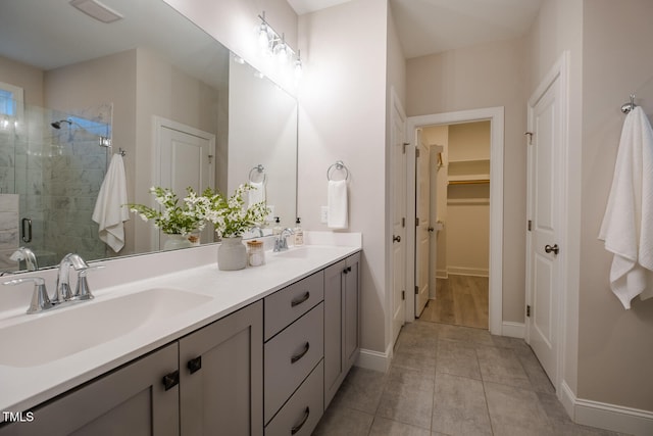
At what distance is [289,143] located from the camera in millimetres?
2266

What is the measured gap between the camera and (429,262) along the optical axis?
3578 millimetres

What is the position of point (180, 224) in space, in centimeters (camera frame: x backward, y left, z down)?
(-137, 70, 3)

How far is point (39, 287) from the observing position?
2.69ft

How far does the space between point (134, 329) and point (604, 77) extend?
2423 mm

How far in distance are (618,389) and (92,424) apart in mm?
2257

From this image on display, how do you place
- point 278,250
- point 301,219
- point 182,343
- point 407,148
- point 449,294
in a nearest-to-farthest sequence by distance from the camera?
point 182,343 → point 278,250 → point 301,219 → point 407,148 → point 449,294

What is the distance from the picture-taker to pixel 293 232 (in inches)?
86.0

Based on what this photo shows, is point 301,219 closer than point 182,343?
No

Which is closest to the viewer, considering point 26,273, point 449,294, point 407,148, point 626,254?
point 26,273

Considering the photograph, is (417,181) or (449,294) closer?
(417,181)

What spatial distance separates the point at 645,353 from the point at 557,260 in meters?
0.58

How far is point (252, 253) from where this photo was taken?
1.50 metres

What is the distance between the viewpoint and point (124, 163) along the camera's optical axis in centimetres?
114

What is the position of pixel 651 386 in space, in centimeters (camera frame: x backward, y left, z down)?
(-146, -165, 85)

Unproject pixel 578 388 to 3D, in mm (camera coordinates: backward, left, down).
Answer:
(-1584, -1380, 935)

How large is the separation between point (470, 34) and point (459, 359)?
9.11 ft

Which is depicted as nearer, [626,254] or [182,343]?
[182,343]

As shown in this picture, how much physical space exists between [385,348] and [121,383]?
6.03 feet

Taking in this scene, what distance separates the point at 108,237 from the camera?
1.09 metres

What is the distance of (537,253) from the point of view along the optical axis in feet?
7.44

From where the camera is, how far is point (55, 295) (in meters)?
0.89

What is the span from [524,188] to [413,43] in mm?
1687
